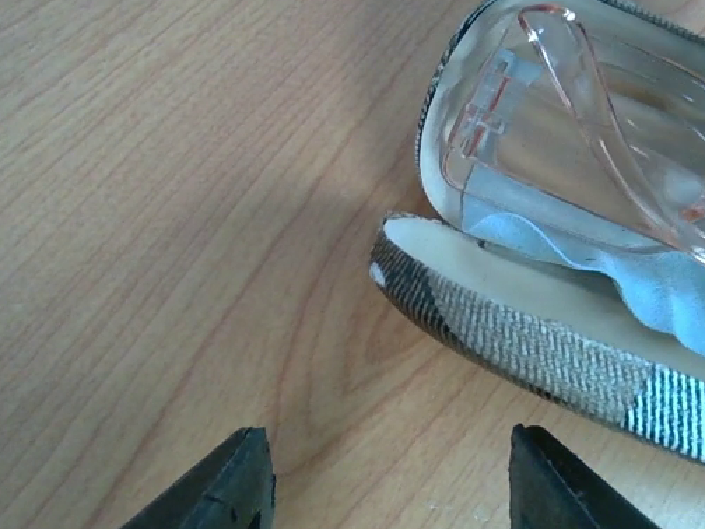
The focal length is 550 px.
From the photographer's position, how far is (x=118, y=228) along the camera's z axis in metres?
0.132

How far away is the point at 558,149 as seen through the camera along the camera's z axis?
0.395 ft

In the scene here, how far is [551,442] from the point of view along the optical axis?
0.269 ft

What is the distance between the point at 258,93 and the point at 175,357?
71mm

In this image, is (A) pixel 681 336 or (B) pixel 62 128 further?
(B) pixel 62 128

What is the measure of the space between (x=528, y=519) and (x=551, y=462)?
0.055 ft

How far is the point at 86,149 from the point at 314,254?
0.199ft

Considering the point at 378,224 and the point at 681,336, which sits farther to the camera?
the point at 378,224

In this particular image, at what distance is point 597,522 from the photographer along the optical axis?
0.199 feet

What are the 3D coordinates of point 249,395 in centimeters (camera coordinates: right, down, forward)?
(-2.3, 3.0, 12.6)

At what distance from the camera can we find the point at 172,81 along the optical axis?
0.143m

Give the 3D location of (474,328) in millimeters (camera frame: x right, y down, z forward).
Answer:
(17, 9, 76)

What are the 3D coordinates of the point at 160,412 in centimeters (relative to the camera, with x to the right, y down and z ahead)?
(-4.2, 3.2, 12.3)

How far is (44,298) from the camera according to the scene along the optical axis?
126 millimetres

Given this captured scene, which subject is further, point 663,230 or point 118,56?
point 118,56

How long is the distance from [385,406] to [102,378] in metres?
0.064

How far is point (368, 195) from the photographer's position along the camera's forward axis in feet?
0.467

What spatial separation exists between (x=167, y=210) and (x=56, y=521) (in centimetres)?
7.0

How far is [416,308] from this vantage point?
0.080m

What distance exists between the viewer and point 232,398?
0.411 feet

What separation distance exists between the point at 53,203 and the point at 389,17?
102mm
